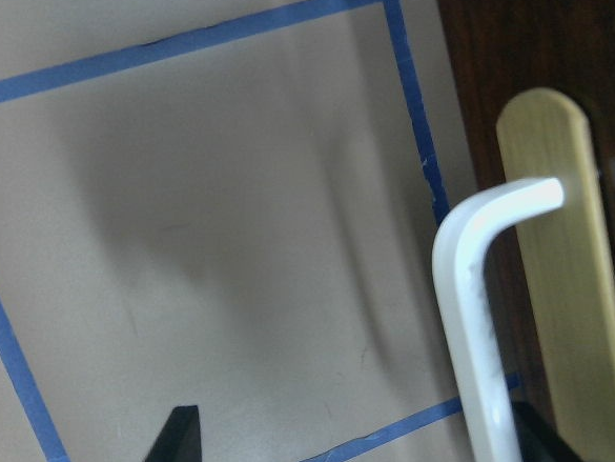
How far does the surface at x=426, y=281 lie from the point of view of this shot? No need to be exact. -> Looks like 11 in.
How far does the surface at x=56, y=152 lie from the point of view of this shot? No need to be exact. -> Looks like 9 in.
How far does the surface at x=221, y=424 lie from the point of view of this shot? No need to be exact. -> Looks like 11 in.
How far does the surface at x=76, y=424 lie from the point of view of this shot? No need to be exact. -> Looks like 10 in.
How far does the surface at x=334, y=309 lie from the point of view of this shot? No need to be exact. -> Looks like 11 in.
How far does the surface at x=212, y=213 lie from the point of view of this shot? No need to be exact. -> Looks like 10 in.
